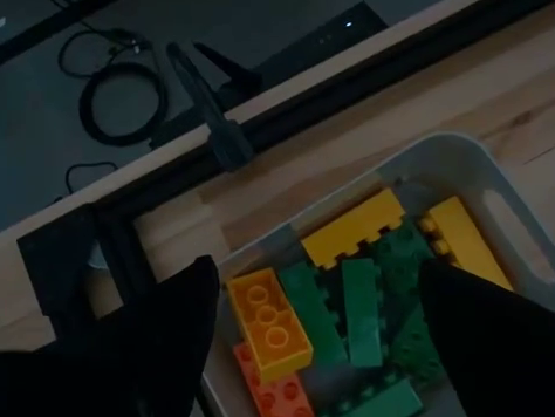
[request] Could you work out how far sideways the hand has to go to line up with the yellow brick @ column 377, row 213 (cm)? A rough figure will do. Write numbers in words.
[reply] four centimetres right
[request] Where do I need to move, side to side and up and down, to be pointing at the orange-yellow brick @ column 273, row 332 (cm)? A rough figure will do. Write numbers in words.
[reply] two centimetres left, nine centimetres down
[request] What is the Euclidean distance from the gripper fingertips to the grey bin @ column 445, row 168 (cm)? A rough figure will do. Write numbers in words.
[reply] fourteen centimetres
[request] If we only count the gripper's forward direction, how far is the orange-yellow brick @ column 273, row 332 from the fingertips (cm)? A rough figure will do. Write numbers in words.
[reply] nine centimetres
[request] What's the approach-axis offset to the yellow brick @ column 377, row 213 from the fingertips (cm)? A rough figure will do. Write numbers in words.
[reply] twelve centimetres
